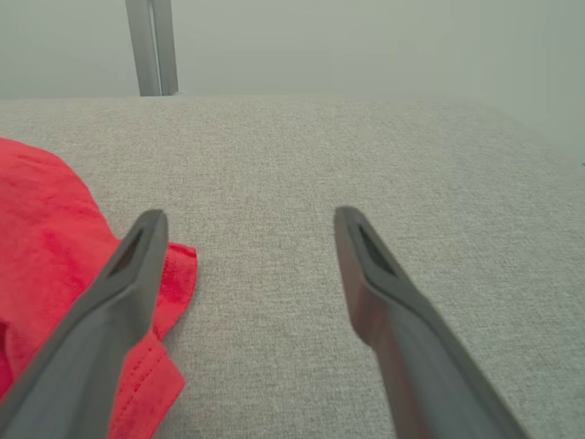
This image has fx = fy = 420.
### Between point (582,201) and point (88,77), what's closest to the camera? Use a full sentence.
In this photo, of point (582,201) and point (88,77), the one closer to the camera is point (582,201).

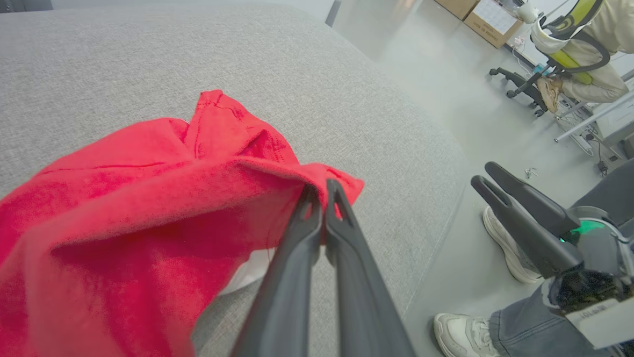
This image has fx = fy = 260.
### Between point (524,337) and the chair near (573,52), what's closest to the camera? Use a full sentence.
In this photo, of point (524,337) and the chair near (573,52), the one closer to the camera is point (524,337).

